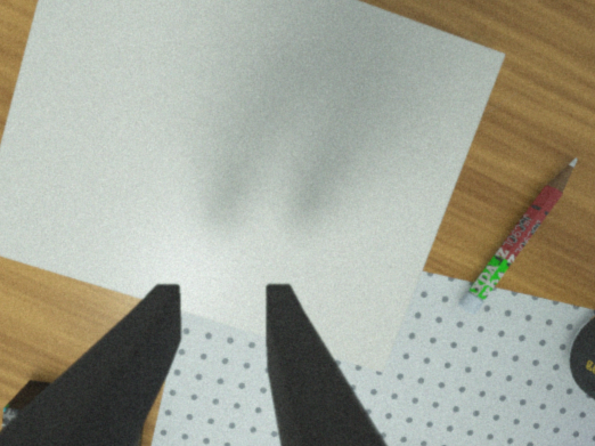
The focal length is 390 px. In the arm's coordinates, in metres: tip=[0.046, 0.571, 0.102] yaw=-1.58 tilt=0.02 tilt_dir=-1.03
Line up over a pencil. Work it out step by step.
Pencil: pixel (515, 241)
Spot straight below the gripper: (231, 259)
Gap right in the image ~ 0.143 m
Gap up in the image ~ 0.004 m
Image right, in the arm's axes = (cos(yaw), sin(yaw)) = (cos(-1.58), sin(-1.58)) = (-0.009, -1.000)
Image up, in the arm's axes = (-sin(yaw), cos(yaw)) = (1.000, -0.009)
Move = gap right * image right + gap up * image up = 0.143 * (-0.009, -1.000) + 0.004 * (1.000, -0.009) = (0.003, -0.143) m
New position = tip + move = (0.046, 0.571) + (0.003, -0.143) = (0.049, 0.428) m
Distance to move = sqrt(0.003**2 + (-0.143)**2) = 0.143 m
Already lined up (within 0.02 m)? 0.143 >= 0.02, so no
